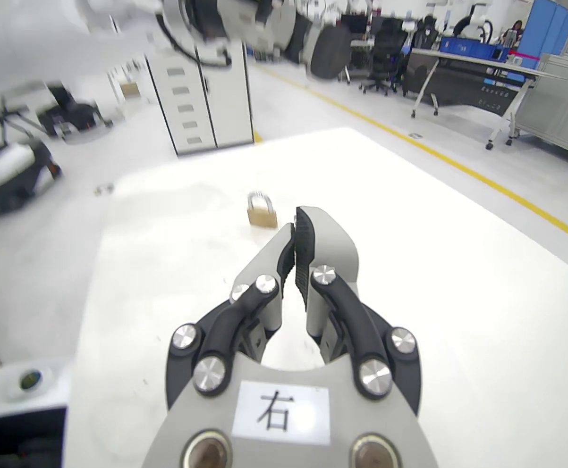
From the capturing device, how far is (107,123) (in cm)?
269.5

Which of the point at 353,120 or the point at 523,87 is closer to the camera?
the point at 523,87

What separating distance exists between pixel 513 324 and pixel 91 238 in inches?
72.07

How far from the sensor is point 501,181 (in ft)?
5.549

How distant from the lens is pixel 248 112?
217.3cm

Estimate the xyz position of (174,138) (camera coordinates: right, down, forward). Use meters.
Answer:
(-1.034, -0.914, 2.079)

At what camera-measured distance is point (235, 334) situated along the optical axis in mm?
72

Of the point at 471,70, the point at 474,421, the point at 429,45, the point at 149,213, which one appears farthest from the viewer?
the point at 429,45

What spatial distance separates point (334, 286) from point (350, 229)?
0.877ft

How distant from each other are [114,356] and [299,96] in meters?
4.379

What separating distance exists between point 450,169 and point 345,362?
7.764 feet

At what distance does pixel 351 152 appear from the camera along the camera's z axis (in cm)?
51.0

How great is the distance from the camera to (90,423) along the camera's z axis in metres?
0.190

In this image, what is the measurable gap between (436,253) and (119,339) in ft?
1.311

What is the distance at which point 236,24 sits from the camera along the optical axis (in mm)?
193

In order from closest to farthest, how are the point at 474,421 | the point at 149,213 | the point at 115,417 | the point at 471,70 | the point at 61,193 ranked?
the point at 474,421
the point at 115,417
the point at 149,213
the point at 61,193
the point at 471,70

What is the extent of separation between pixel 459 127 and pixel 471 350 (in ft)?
10.863

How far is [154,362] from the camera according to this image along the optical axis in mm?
226

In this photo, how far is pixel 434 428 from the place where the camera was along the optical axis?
17.1cm

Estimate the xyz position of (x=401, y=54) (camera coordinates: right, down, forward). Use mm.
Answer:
(2045, -3103, 3557)

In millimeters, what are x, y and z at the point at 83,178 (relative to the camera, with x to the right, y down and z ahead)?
(-1807, -496, 1916)

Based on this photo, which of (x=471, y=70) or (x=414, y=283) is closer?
(x=414, y=283)

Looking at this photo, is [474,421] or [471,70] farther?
[471,70]
